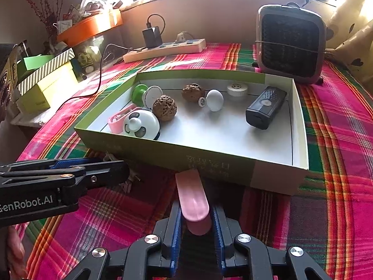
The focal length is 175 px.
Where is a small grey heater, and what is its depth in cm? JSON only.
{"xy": [291, 42], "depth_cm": 19.0}
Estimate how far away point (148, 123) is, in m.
0.177
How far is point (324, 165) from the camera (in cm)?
13.5
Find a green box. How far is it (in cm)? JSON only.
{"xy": [225, 167], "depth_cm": 12.4}
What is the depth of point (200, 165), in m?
0.133
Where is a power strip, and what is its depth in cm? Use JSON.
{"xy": [165, 49], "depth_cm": 40.7}
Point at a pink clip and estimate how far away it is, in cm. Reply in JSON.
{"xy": [192, 198], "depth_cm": 11.3}
